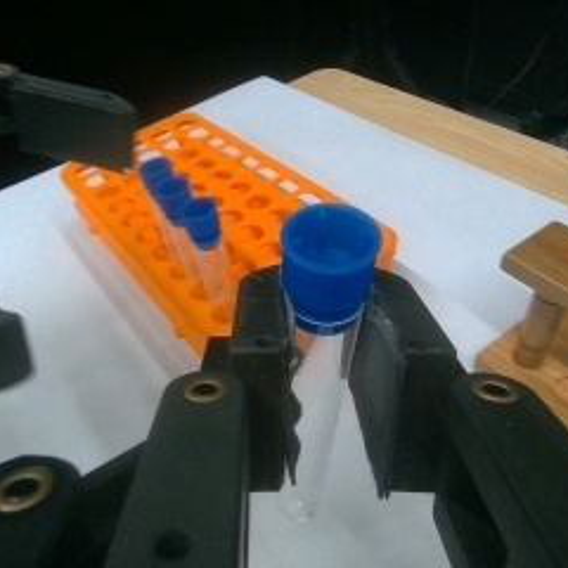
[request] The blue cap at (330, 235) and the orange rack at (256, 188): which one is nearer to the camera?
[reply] The closer one is the blue cap.
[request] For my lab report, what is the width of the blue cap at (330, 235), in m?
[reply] 0.012 metres
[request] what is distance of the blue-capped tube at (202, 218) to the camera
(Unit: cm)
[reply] Approximately 21.2 centimetres.
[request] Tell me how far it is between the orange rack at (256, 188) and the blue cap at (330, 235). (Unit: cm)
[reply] Close to 27.6 centimetres.
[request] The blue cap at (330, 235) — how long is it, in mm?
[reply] About 17 millimetres, I think.
